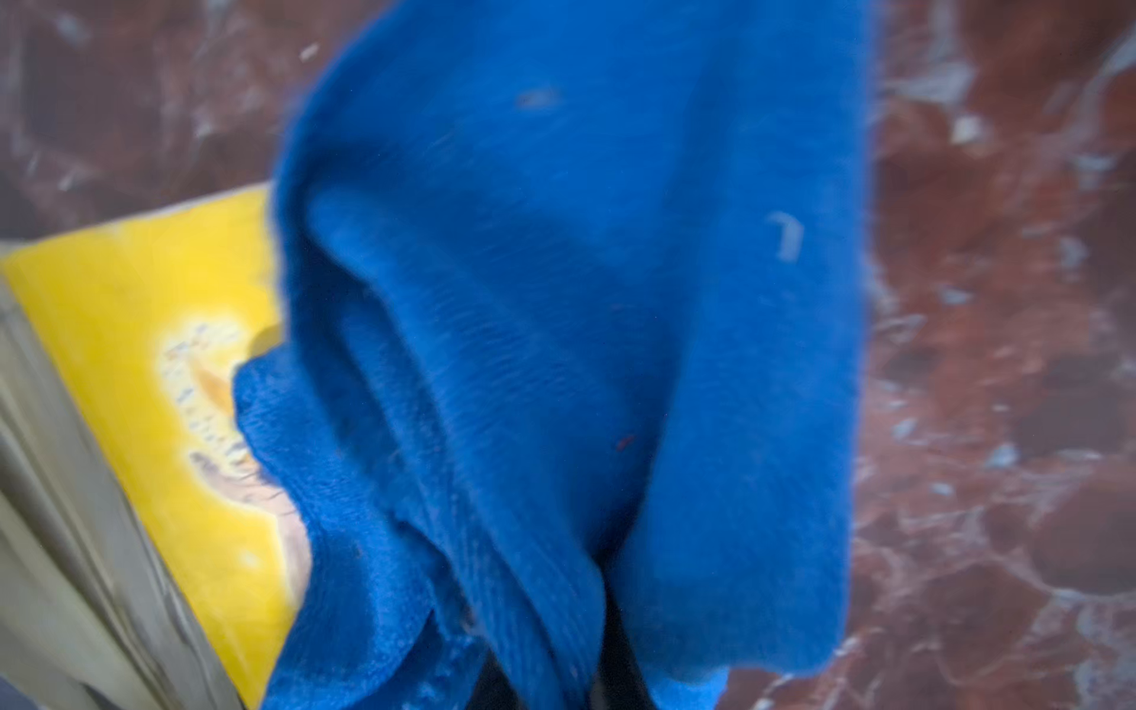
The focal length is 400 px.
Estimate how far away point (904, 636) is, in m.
0.115
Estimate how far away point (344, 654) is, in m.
0.103
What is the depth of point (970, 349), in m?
0.090
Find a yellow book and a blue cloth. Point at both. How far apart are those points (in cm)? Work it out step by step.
Yellow book: pixel (144, 297), depth ≈ 9.6 cm
Blue cloth: pixel (558, 210), depth ≈ 7.8 cm
Gap in the image plane ≈ 10.1 cm
Depth gap = 9.6 - 7.8 = 1.8 cm
Distance = sqrt(gap in the image plane^2 + depth gap^2) = sqrt(10.1^2 + 1.8^2) = 10.3 cm
